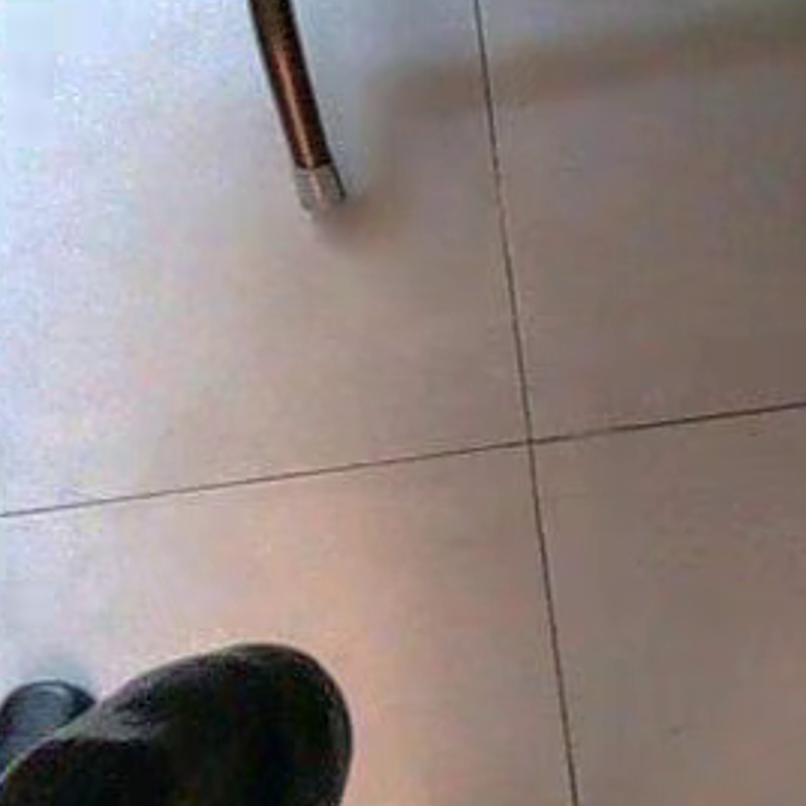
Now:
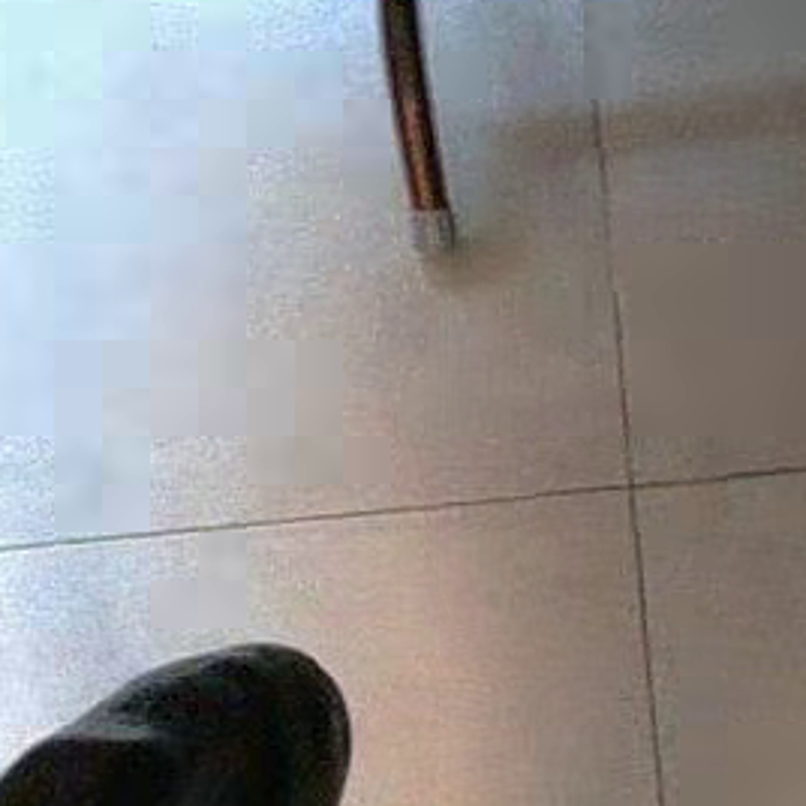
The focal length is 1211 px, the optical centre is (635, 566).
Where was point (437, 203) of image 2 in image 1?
[319, 159]
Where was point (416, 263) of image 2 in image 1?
[304, 222]
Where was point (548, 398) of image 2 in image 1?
[443, 355]
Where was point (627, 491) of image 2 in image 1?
[527, 447]
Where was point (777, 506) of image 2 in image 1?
[678, 456]
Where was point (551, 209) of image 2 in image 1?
[440, 161]
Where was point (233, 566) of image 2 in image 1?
[132, 539]
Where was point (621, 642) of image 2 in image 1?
[524, 599]
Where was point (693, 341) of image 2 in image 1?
[587, 291]
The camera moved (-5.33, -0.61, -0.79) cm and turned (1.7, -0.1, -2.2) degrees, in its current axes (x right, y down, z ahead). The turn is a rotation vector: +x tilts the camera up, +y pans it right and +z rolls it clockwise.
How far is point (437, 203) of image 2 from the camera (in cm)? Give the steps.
In image 1: (319, 159)
Lens distortion: small
With the camera's turn undone = (319, 159) rotated by (-1.7, 0.1, 2.2) degrees = (339, 187)
Disparity in x = 339 - 437 = -98 px
Pixels from centre = 339 - 635 = -296 px
Depth = (focal length * move right - pixels from centre * move ahead) / disparity = (1211 * (-5.33) - (-296) * (-0.79)) / (-98) = (-6454.63 - 233.84) / (-98) = -6688.47 / (-98) = 68.2 cm
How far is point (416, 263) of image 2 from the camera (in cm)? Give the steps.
In image 1: (304, 222)
Lens distortion: small
With the camera's turn undone = (304, 222) rotated by (-1.7, 0.1, 2.2) degrees = (322, 248)
Disparity in x = 322 - 416 = -94 px
Pixels from centre = 322 - 635 = -313 px
Depth = (focal length * move right - pixels from centre * move ahead) / disparity = (1211 * (-5.33) - (-313) * (-0.79)) / (-94) = (-6454.63 - 247.27) / (-94) = -6701.9 / (-94) = 71.3 cm
